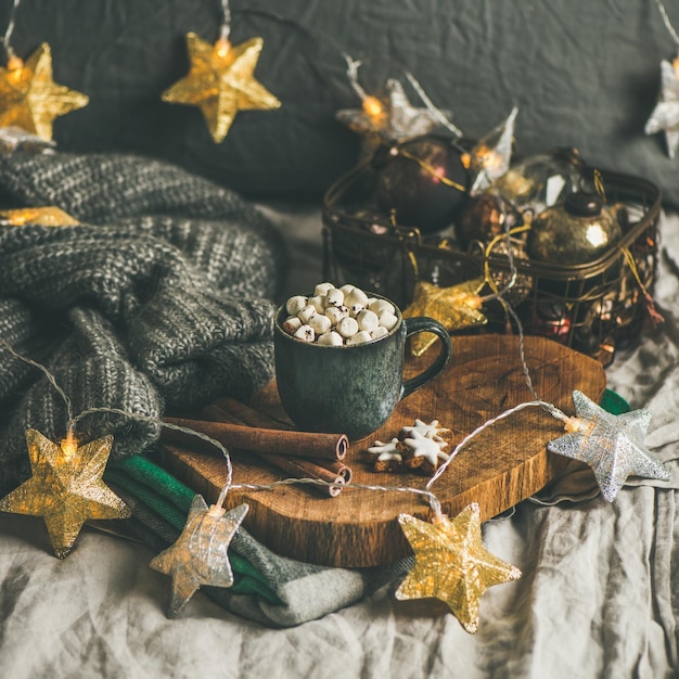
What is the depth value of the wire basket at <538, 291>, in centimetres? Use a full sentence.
The wire basket at <538, 291> has a depth from the camera of 102.1 centimetres.
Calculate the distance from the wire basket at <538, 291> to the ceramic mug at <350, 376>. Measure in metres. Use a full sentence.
The Euclidean distance from the wire basket at <538, 291> to the ceramic mug at <350, 376> measures 0.200 metres.
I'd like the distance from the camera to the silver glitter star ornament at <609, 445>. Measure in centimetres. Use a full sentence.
The silver glitter star ornament at <609, 445> appears at a camera distance of 90.6 centimetres.
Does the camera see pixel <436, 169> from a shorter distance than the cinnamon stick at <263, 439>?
No.
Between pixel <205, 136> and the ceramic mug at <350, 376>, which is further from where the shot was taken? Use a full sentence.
Of the ceramic mug at <350, 376> and pixel <205, 136>, the one farther from the camera is pixel <205, 136>.
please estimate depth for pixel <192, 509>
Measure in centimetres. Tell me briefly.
The depth of pixel <192, 509> is 86.2 centimetres.
